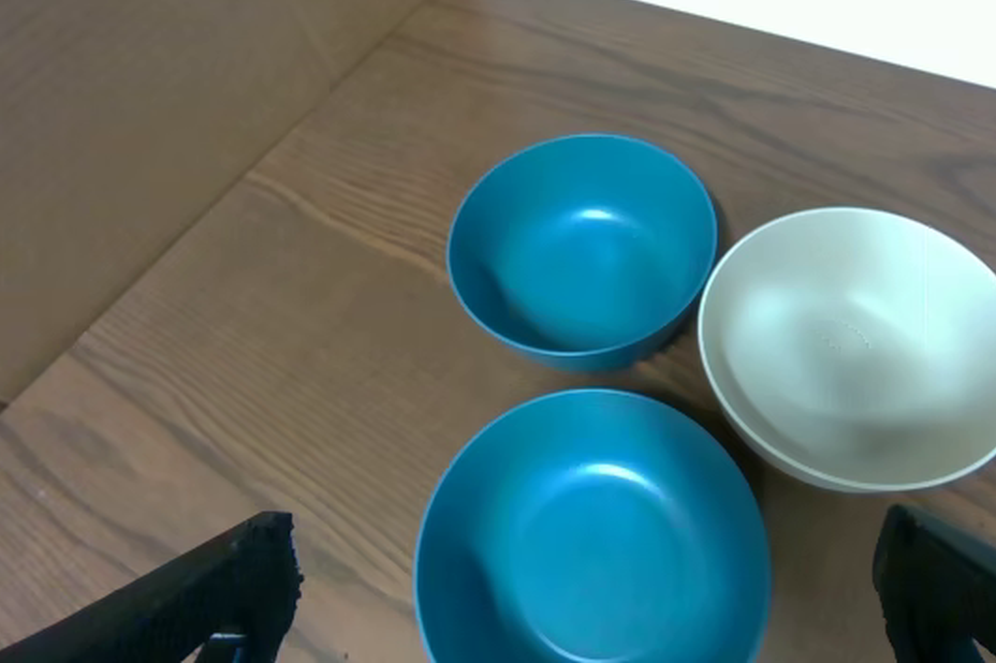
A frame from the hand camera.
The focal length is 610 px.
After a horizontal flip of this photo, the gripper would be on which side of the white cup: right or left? Right
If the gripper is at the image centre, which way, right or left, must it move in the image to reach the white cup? Right
